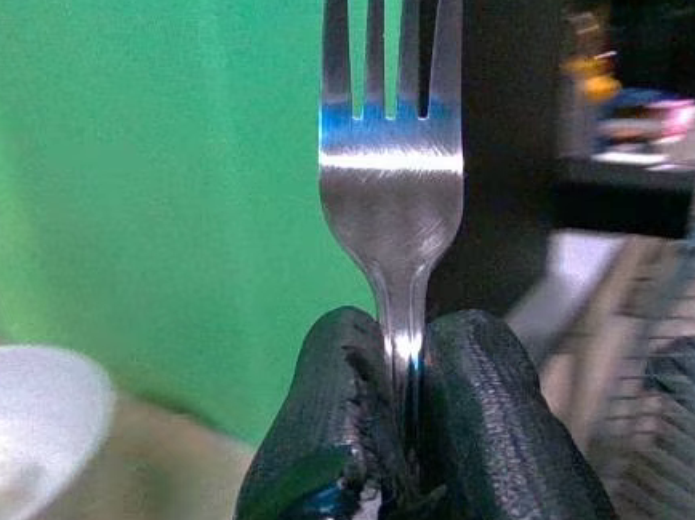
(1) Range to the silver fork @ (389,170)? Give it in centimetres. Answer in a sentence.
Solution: The z-distance from the camera to the silver fork @ (389,170) is 11.1 cm.
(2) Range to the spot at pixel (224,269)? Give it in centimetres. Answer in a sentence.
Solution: The z-distance from the camera to the spot at pixel (224,269) is 28.1 cm.
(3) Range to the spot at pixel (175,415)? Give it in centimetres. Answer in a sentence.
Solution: The z-distance from the camera to the spot at pixel (175,415) is 33.4 cm.
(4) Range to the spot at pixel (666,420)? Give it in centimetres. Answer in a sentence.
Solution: The z-distance from the camera to the spot at pixel (666,420) is 23.1 cm.
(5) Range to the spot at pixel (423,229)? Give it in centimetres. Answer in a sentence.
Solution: The z-distance from the camera to the spot at pixel (423,229) is 10.8 cm.
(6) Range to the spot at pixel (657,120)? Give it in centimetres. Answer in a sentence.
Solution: The z-distance from the camera to the spot at pixel (657,120) is 94.6 cm.
